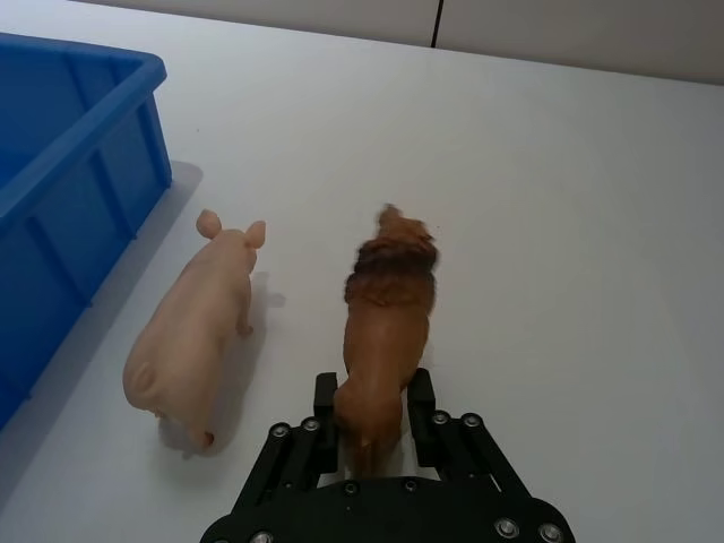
**Question:** How far is pixel (673, 334) from me, looking through this camera? A rough figure will do.
**Answer:** 9 in

**Question:** Which has more distance from the camera: the brown doll at (386, 316) or pixel (231, 147)?
**Answer:** pixel (231, 147)

**Question:** Answer this for the image: the white table at (543, 180) closer to the camera than the pale pink doll at (197, 333)?
**Answer:** no

**Question:** Distance from camera to pixel (433, 45) minus distance to pixel (419, 186): what is it? A rough figure will do.
**Answer:** 7 in

**Question:** If I'm looking through this camera, how far away is pixel (80, 520)? A rough figure will do.
**Answer:** 6 in

